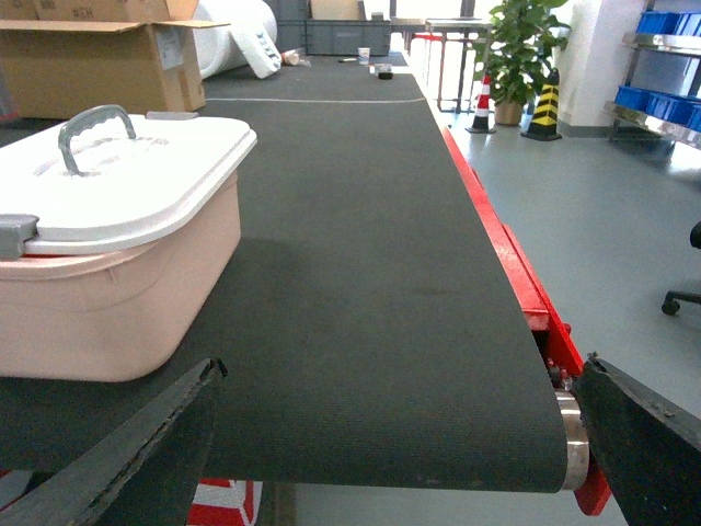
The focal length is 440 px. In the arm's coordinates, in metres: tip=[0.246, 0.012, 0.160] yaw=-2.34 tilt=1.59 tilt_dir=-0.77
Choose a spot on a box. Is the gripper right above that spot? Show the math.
Box: pixel (111, 308)
Going straight down, the gripper lands: below the image
Offset right in the image ≈ -0.195 m
Offset up in the image ≈ 0.191 m
Image right, in the arm's axes = (cos(yaw), sin(yaw)) = (cos(-2.34), sin(-2.34)) = (-0.696, -0.718)
Image up, in the arm's axes = (-sin(yaw), cos(yaw)) = (0.718, -0.696)
Move = offset right × image right + offset up × image up = -0.195 × (-0.696, -0.718) + 0.191 × (0.718, -0.696) = (0.273, 0.007) m
Target = tip + move = (0.246, 0.012) + (0.273, 0.007) = (0.519, 0.019) m
Length of the move = √(0.273² + 0.007²) = 0.273 m
Lined up (within 0.02 m)? 0.273 ≥ 0.02, so no
